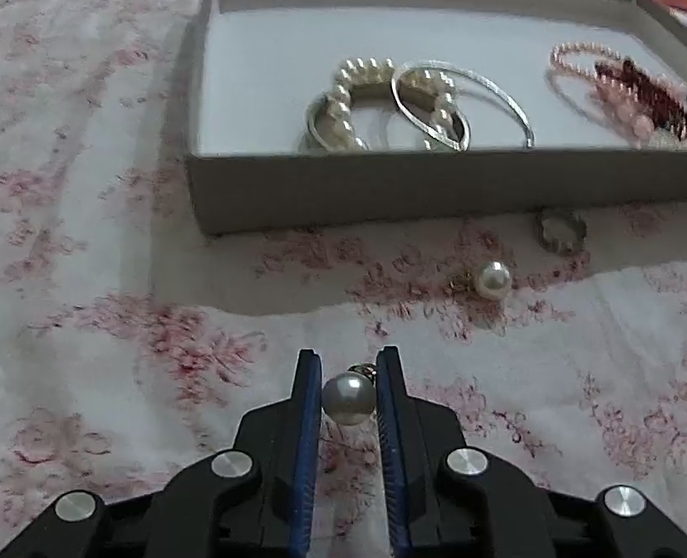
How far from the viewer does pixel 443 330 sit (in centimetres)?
15.8

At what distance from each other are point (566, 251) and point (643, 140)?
0.102 metres

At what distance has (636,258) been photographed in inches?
7.16

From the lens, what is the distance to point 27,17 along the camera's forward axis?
0.281 metres

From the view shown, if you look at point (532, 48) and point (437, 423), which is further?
point (532, 48)

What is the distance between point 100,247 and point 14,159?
0.257ft

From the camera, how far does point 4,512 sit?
10.8cm

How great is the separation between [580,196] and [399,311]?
91 millimetres

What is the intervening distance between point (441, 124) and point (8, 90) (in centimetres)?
22.9

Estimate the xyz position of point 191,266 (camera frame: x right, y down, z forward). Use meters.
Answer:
(-0.050, -0.004, 0.165)

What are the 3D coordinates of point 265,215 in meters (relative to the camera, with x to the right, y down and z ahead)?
(-0.026, -0.021, 0.169)

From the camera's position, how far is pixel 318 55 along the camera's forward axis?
0.251 meters

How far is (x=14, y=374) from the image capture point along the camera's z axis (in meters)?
0.133

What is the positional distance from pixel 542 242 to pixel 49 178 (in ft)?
0.652

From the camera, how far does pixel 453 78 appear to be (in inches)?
9.75

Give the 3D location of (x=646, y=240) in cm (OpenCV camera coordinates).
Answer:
(12.8, -1.4, 18.9)

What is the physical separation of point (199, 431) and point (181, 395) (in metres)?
0.012

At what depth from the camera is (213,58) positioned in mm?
235

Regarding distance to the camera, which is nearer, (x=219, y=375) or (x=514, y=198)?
(x=219, y=375)

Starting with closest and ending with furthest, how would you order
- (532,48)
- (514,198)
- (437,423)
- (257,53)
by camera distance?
(437,423) < (514,198) < (257,53) < (532,48)

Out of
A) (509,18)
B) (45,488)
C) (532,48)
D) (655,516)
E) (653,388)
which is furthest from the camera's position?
(509,18)

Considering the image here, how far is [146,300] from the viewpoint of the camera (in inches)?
6.12

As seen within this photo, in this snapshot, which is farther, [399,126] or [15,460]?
[399,126]
